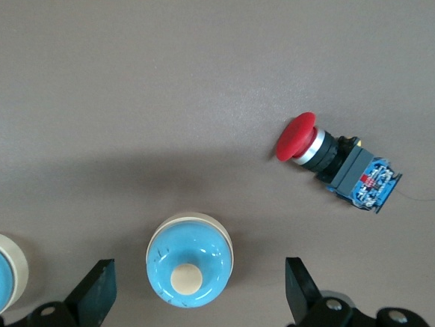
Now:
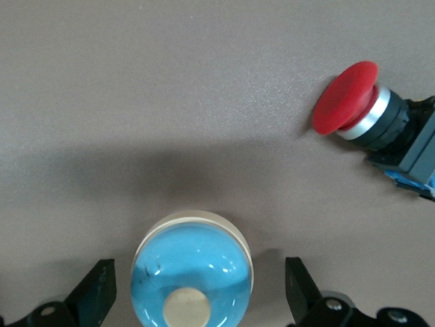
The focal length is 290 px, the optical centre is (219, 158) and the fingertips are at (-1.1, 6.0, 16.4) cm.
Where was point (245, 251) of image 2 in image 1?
[228, 242]
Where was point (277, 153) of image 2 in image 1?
[252, 172]
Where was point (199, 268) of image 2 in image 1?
[195, 251]
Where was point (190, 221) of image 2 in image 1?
[189, 219]
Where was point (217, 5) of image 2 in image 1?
[211, 67]
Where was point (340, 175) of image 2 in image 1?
[297, 188]
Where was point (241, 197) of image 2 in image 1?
[225, 203]
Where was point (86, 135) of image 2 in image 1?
[113, 149]
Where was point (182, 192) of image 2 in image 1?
[183, 198]
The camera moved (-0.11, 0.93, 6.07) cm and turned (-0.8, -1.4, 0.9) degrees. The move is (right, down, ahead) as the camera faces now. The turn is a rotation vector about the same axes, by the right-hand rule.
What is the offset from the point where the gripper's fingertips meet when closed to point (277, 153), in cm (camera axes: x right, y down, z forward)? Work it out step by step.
Match in image 1: (252, 172)
Lens distortion: small
With the camera's turn undone = (252, 172) rotated by (0.8, 1.4, -0.9) degrees = (259, 167)
Shift in x = 259 - 277 = -18 px
Pixels from centre = 259 - 219 = 40 px
Depth = (focal length * move right - pixels from centre * move ahead) / shift = (290 * (-0.11) - 40 * 6.07) / (-18) = (-31.9 - 242.8) / (-18) = -274.7 / (-18) = 15.3 cm
Right of the camera = (x - centre x) * depth / focal length = (277 - 219) * 15.3 / 290 = 3.1 cm
Down from the camera = (y - centre y) * depth / focal length = (153 - 158) * 15.3 / 290 = -0.3 cm
From the fingertips = (right, down, depth) - fingertips = (3.1, -0.3, 15.3) - (-1.1, 6.0, 16.4) = (4.2, -6.3, -1.1) cm
Is that point where the fingertips would close? no
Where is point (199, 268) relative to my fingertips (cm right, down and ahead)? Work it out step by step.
Match in image 1: (195, 251)
Lens distortion: small
With the camera's turn undone = (195, 251) rotated by (0.8, 1.4, -0.9) degrees = (204, 247)
Shift in y = 247 - 268 = -21 px
Pixels from centre = 247 - 158 = 89 px
Depth = (focal length * move down - pixels from centre * move ahead) / shift = (290 * 0.93 - 89 * 6.07) / (-21) = (269.7 - 540.23) / (-21) = -270.53 / (-21) = 12.9 cm
Right of the camera = (x - centre x) * depth / focal length = (199 - 219) * 12.9 / 290 = -0.9 cm
Down from the camera = (y - centre y) * depth / focal length = (268 - 158) * 12.9 / 290 = 4.9 cm
From the fingertips = (right, down, depth) - fingertips = (-0.9, 4.9, 12.9) - (-1.1, 6.0, 16.4) = (0.2, -1.1, -3.5) cm
Is that point where the fingertips would close? maybe
